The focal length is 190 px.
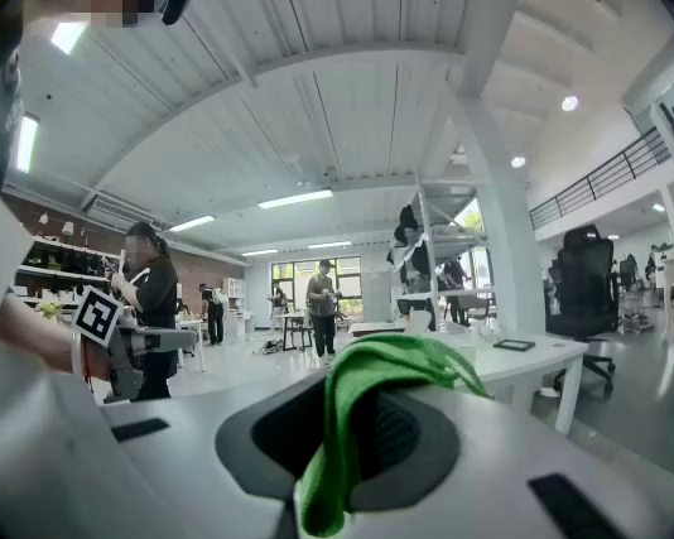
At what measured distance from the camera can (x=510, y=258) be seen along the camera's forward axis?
0.890 metres

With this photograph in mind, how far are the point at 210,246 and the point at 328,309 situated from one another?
13.630 feet

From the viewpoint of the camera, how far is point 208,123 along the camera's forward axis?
1.603 metres

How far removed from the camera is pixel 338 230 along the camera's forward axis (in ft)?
15.401

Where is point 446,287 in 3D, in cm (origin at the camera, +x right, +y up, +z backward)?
(127.2, -20.2, -201.1)

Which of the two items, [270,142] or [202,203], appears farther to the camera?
[202,203]

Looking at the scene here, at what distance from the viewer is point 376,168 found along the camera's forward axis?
263.8 cm

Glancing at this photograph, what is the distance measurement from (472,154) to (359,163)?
1.692 meters

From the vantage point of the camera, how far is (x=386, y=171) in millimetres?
2688

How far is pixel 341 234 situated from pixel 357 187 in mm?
1892

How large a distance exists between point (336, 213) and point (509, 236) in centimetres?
349.4

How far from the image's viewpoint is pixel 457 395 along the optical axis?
0.194ft

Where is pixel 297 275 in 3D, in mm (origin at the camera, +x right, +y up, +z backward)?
(-1043, -165, -4935)

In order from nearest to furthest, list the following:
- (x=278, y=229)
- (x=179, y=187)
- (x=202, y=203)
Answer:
(x=179, y=187) < (x=202, y=203) < (x=278, y=229)

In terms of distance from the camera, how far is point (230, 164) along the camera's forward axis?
91.36 inches

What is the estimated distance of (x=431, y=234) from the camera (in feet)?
4.038

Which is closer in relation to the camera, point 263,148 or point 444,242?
point 444,242

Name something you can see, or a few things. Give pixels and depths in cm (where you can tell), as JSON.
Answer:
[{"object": "cloth", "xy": [345, 384], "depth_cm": 8.3}, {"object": "table", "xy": [544, 354]}]
